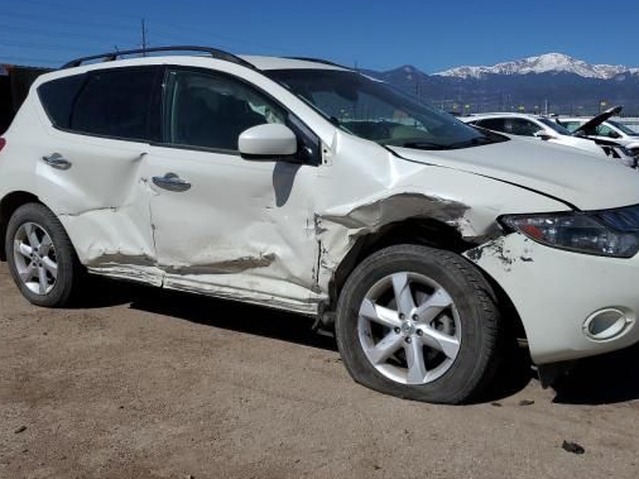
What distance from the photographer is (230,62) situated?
168 inches

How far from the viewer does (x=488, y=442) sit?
3.10 meters

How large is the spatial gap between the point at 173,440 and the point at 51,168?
256 centimetres

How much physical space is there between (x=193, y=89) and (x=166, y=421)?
2048mm

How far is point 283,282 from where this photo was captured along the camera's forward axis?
12.9 ft

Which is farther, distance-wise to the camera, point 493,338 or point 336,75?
point 336,75

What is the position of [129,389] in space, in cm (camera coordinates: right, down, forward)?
(-102, 81, 379)

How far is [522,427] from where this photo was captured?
3233 mm

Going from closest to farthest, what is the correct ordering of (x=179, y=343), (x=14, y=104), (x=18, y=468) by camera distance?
1. (x=18, y=468)
2. (x=179, y=343)
3. (x=14, y=104)

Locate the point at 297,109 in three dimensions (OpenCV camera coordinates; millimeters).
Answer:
(-121, -714, 3875)

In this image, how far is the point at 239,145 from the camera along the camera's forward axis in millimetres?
3722

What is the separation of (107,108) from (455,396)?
9.91ft

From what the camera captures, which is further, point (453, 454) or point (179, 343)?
point (179, 343)

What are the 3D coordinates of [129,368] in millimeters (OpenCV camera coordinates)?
(-1104, 749, 4103)

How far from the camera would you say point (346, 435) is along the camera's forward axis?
320 cm

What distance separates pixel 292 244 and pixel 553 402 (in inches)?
62.0

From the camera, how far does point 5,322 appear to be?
16.3 ft

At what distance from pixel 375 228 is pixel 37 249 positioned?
282cm

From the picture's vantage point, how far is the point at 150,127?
4.48m

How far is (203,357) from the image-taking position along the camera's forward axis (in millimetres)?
4253

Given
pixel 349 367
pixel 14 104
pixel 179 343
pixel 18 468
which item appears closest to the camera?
pixel 18 468

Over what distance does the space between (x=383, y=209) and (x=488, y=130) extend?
1.58 meters

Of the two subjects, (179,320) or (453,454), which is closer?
(453,454)
